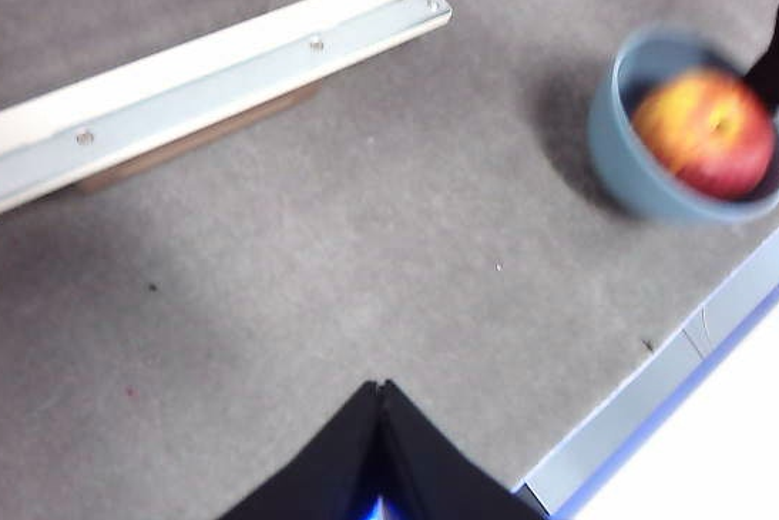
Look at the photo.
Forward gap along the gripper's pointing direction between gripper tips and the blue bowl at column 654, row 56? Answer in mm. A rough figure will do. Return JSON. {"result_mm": 307}
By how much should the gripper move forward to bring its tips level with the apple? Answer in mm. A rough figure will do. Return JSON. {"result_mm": 260}
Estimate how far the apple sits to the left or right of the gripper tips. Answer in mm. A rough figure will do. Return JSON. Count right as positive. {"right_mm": 179}
